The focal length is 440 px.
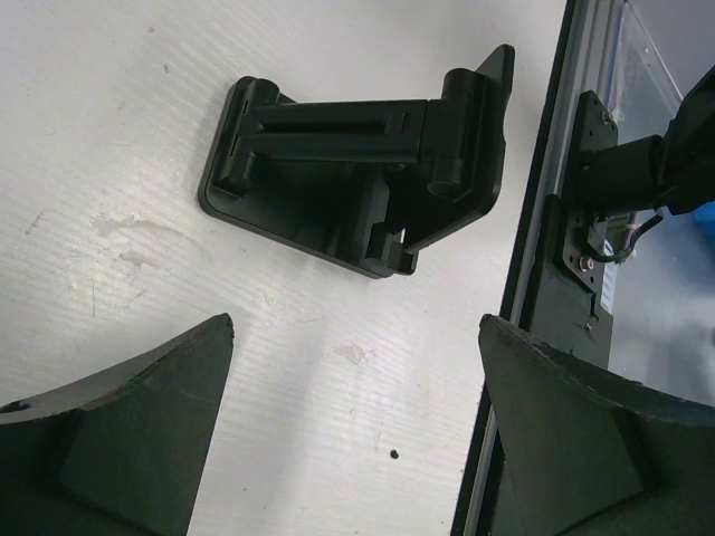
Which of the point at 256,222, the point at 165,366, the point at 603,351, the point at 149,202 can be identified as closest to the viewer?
the point at 165,366

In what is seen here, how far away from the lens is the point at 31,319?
0.503ft

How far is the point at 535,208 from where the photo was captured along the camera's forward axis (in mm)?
375

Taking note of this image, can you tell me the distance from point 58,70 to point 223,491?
0.182m

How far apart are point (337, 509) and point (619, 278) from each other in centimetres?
38.4

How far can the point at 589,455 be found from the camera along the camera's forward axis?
78mm

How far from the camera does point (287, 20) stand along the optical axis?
23.1 centimetres

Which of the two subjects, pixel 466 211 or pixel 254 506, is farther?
pixel 254 506

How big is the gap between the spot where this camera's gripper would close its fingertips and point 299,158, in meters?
0.072

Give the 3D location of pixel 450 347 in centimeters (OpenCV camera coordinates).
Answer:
(5.9, 4.8, 28.8)

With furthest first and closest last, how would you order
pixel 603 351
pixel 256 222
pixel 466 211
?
pixel 603 351
pixel 256 222
pixel 466 211

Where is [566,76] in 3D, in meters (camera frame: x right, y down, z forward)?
(0.207, -0.199, 0.434)

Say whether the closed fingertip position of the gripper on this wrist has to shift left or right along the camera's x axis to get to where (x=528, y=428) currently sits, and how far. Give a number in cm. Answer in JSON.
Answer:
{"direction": "right", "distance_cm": 4.3}

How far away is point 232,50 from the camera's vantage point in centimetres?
21.0

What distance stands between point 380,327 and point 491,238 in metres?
0.127

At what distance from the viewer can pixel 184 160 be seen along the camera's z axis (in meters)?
0.191

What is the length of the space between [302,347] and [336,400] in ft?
0.115

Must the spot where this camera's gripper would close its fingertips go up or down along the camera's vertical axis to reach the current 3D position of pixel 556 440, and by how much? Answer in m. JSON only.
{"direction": "down", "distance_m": 0.017}

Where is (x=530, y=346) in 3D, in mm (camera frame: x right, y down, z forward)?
(43, 18, 110)

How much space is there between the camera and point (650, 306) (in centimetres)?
50.1

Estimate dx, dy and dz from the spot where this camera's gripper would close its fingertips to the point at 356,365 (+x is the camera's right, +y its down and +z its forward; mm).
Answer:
(0, 32, 90)

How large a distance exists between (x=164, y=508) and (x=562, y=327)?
347 millimetres

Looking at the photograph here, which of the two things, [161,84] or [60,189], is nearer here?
[60,189]

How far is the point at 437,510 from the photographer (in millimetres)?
268

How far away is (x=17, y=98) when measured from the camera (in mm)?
156

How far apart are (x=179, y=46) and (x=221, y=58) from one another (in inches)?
0.76

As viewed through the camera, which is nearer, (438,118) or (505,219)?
(438,118)
